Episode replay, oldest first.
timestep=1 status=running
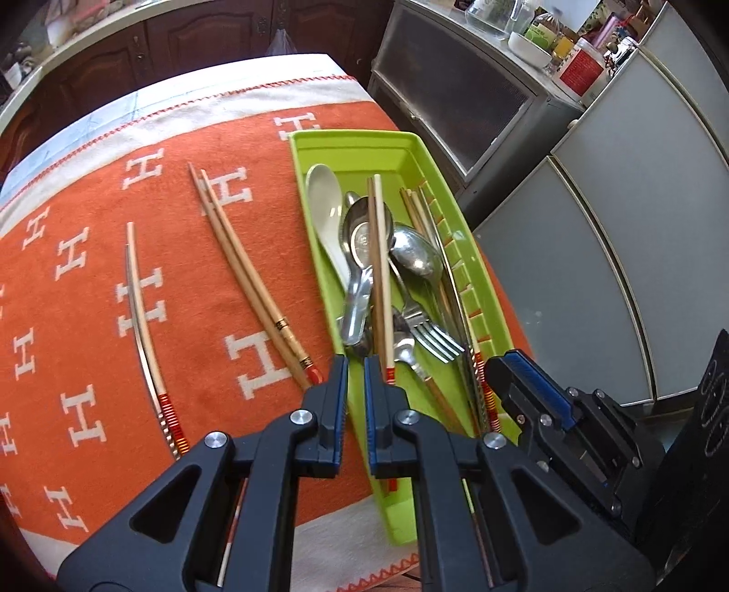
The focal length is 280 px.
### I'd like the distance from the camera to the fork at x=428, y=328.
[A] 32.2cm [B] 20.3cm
[B] 20.3cm

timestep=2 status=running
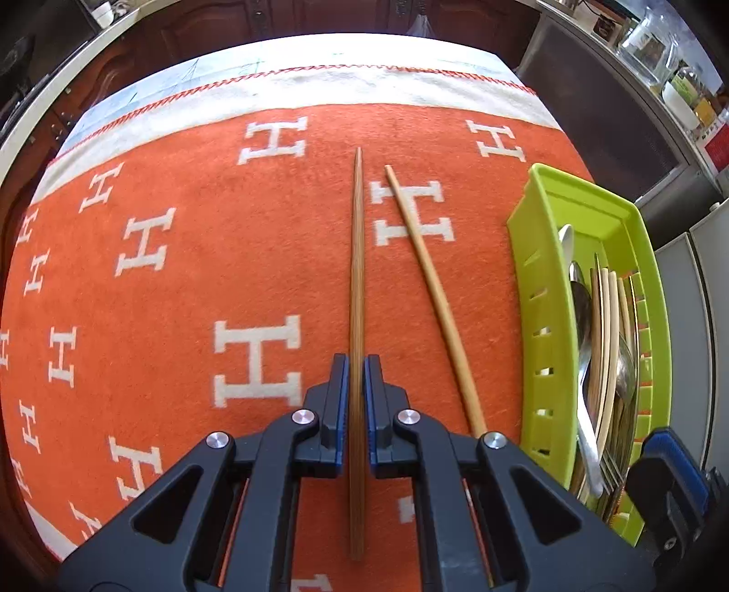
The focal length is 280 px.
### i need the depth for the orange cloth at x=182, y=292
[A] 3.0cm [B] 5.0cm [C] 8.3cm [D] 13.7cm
[D] 13.7cm

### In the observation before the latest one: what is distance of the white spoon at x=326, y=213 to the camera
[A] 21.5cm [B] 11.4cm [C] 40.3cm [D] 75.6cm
[A] 21.5cm

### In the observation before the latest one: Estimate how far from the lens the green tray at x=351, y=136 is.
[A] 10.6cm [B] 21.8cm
[B] 21.8cm

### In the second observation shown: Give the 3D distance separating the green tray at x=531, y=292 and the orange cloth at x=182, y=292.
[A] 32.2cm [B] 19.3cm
[B] 19.3cm

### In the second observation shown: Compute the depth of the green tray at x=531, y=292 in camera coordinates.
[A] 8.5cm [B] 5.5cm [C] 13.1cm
[C] 13.1cm

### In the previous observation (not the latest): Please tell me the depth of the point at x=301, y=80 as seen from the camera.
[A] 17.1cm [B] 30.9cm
[B] 30.9cm

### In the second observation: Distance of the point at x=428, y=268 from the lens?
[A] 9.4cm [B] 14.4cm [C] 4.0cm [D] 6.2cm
[B] 14.4cm

